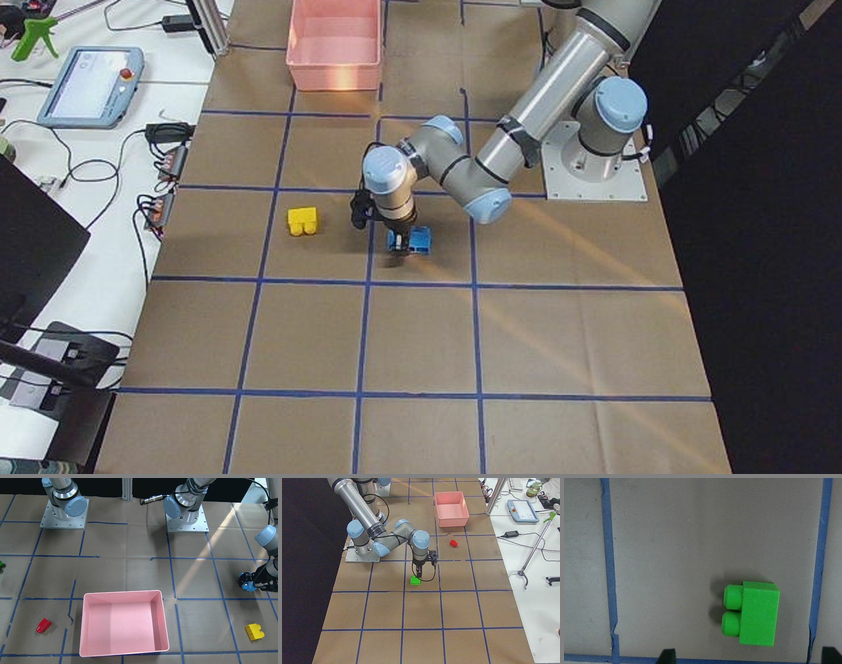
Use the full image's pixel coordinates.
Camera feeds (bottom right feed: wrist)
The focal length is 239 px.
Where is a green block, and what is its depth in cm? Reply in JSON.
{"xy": [753, 614], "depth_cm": 25.0}
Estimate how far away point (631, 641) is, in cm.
29.6
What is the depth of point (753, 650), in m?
0.296
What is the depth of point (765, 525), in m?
0.265
